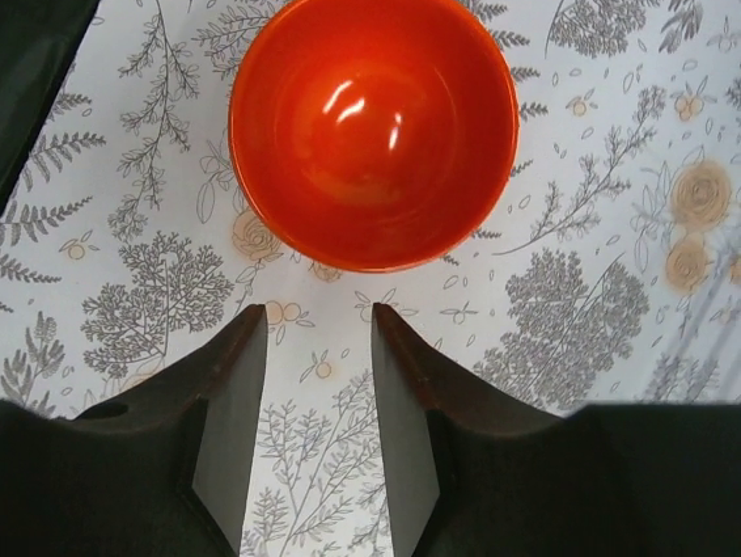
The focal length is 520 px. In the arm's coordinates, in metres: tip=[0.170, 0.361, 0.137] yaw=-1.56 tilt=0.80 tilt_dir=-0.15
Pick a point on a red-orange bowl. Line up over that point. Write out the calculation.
Red-orange bowl: at (375, 126)
Going straight down, the gripper lands at: (284, 265)
Offset right in the picture: about 0.040 m
Offset up in the picture: about 0.067 m
Picture right, in the arm's axes = (cos(yaw), sin(yaw)) = (cos(-1.56), sin(-1.56)) = (0.011, -1.000)
Picture up, in the arm's axes = (-sin(yaw), cos(yaw)) = (1.000, 0.011)
Move = offset right * picture right + offset up * picture up = 0.040 * (0.011, -1.000) + 0.067 * (1.000, 0.011) = (0.067, -0.039) m
Target = tip + move = (0.170, 0.361) + (0.067, -0.039) = (0.237, 0.322) m
Distance to move = sqrt(0.067^2 + (-0.039)^2) = 0.078 m
Lined up before the move (within 0.02 m)? 0.078 >= 0.02, so no
